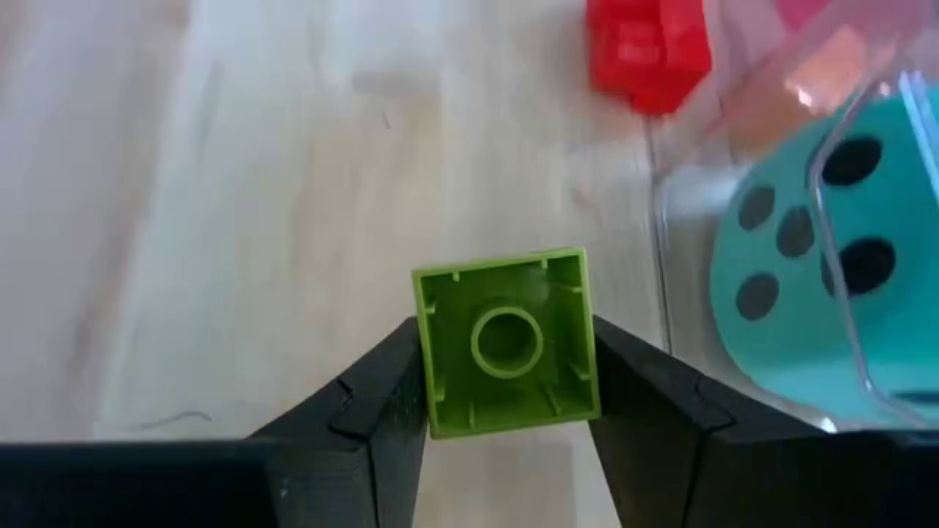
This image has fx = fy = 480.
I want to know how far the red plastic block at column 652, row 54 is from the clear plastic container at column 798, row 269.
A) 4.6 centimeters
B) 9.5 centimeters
B

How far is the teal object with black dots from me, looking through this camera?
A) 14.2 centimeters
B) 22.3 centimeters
A

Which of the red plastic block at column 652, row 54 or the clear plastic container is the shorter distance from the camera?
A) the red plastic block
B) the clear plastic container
B

